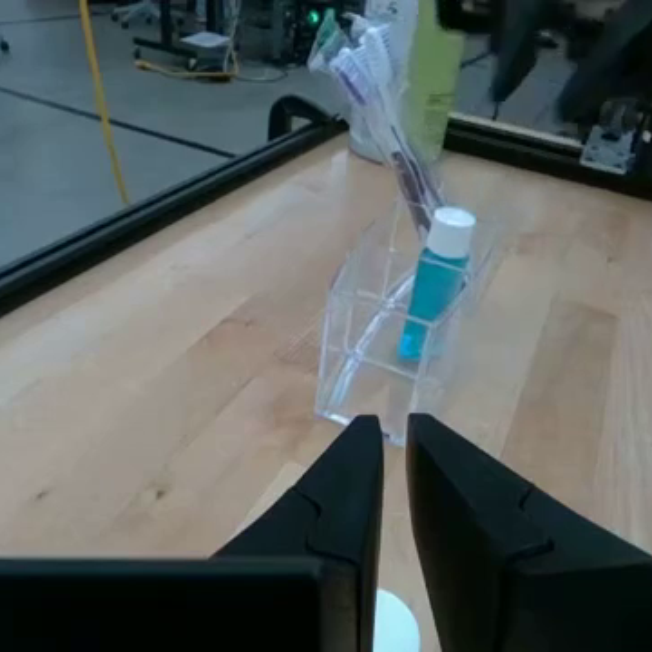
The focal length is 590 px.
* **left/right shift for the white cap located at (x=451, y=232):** right 5.0 cm
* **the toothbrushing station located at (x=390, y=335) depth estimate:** 38.3 cm
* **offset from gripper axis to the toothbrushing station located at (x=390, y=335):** right 2.4 cm and down 7.9 cm
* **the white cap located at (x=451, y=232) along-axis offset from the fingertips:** 21.1 cm
